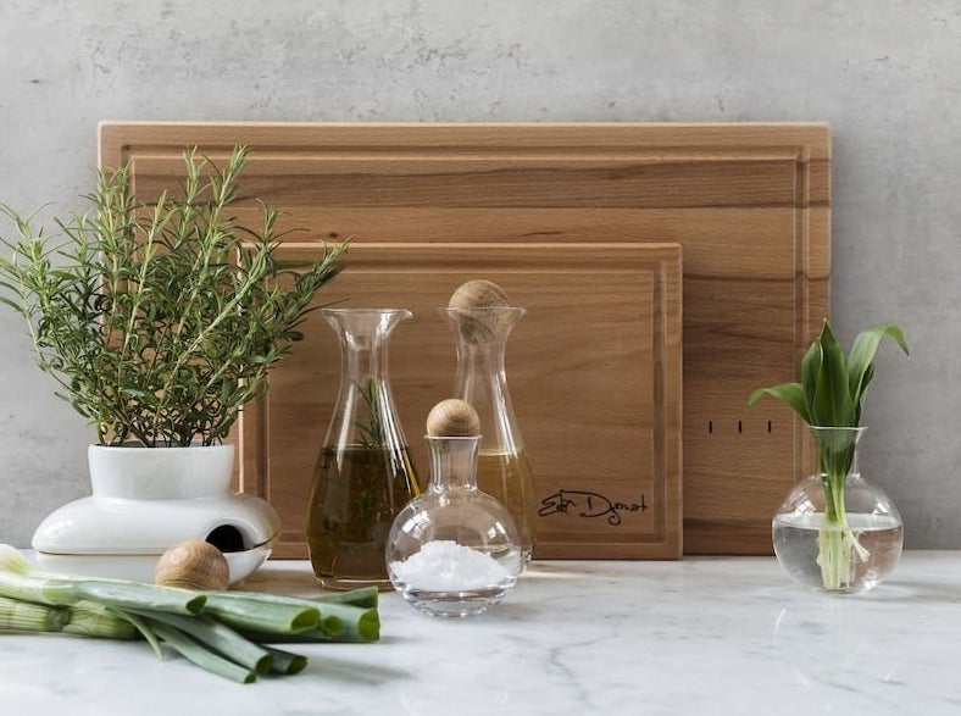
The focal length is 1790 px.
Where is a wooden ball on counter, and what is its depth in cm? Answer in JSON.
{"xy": [193, 566], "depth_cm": 125.1}
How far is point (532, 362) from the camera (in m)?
1.49
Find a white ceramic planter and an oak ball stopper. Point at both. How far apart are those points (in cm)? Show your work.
White ceramic planter: at (155, 514), depth ≈ 132.9 cm
Oak ball stopper: at (479, 309), depth ≈ 140.2 cm
Gap in the image plane ≈ 28.7 cm
Depth gap = 140.2 - 132.9 = 7.3 cm
Straight-line distance = sqrt(gap in the image plane^2 + depth gap^2) = sqrt(28.7^2 + 7.3^2) = 29.6 cm
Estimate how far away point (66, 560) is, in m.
1.32
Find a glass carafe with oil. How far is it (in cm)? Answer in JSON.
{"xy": [359, 458], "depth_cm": 135.6}
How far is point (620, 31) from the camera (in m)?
1.56
